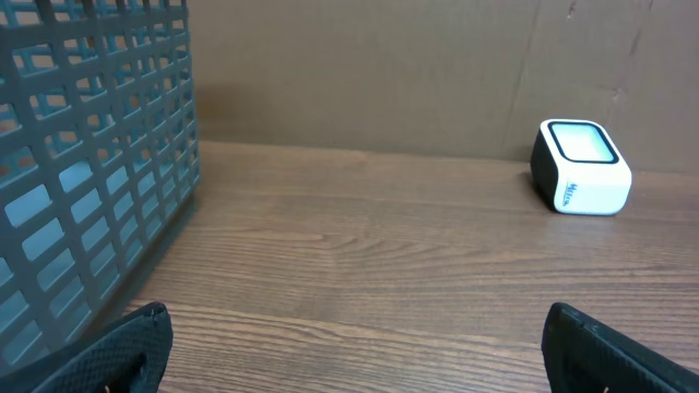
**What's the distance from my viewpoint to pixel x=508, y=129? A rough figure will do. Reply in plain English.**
Looks like 58 cm.

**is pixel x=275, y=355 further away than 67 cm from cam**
no

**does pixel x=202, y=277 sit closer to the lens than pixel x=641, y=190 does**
yes

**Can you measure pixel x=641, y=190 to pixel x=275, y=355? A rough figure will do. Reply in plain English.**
56 cm

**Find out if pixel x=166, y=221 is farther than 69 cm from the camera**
no

